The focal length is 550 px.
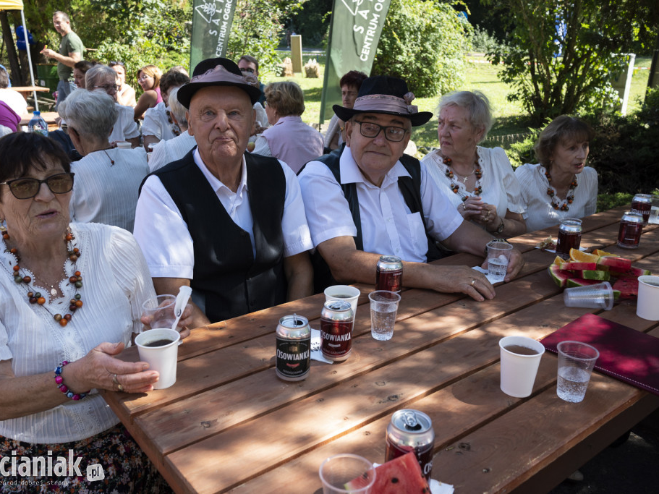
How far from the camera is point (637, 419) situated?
8.18 feet

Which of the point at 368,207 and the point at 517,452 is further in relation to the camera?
the point at 368,207

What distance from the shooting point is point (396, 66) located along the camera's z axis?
1474cm

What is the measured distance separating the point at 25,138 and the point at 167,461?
4.52 feet

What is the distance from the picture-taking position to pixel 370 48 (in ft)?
22.4

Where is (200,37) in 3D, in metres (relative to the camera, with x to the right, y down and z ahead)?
(-1.69, -2.74, 7.14)

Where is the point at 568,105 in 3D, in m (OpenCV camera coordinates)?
(4.42, -2.61, 10.22)

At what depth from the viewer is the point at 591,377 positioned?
6.35 feet

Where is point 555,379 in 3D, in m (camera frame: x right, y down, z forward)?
(0.78, 0.46, 1.91)

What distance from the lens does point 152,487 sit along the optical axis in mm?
2228

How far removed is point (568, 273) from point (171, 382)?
1932 mm

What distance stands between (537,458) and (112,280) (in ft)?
5.50

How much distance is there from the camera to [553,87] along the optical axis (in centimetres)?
1044

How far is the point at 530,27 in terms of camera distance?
976cm

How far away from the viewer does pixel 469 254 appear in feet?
10.5

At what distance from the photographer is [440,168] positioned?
12.8 feet

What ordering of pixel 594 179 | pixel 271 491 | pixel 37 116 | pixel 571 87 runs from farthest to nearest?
pixel 571 87, pixel 37 116, pixel 594 179, pixel 271 491

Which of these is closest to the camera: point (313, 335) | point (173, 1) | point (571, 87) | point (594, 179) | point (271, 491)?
point (271, 491)

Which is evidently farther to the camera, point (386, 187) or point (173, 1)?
point (173, 1)

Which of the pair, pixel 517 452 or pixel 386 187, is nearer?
pixel 517 452

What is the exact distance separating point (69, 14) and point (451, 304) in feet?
50.5

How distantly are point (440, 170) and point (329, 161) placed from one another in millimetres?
1082

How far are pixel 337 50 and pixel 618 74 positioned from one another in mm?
5881
